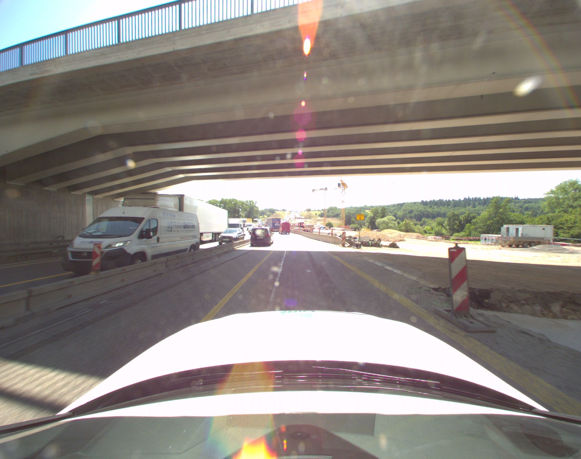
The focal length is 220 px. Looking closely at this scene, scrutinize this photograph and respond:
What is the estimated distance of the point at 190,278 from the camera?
680 cm

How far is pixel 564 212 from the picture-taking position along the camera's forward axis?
77268 mm

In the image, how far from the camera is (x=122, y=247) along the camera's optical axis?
7165mm

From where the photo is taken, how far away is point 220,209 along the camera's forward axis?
26.2 metres

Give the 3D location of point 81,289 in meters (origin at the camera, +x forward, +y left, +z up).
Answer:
(4.69, 4.59, -1.30)

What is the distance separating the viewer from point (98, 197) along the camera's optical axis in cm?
1953

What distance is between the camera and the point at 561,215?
253ft

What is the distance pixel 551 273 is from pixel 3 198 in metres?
28.4

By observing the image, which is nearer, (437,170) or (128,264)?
(128,264)

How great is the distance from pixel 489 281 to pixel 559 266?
9385mm

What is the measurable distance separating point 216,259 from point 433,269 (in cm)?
969

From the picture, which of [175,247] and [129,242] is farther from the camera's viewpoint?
[175,247]

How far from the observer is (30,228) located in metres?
14.6

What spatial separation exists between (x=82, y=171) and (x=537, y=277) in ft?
81.1

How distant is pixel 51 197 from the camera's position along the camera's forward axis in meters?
15.8

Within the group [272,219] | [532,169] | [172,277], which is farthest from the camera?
[272,219]

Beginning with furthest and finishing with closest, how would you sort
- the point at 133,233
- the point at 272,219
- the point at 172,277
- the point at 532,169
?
the point at 272,219 > the point at 532,169 > the point at 133,233 > the point at 172,277

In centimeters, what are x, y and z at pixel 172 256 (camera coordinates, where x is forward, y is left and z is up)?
(965, 541, -124)

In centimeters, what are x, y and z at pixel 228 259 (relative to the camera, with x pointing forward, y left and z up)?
(1092, 330, -156)

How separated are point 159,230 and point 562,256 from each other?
24.8 metres

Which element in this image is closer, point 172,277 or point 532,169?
point 172,277

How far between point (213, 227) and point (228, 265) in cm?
1580

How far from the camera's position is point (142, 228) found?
8312mm
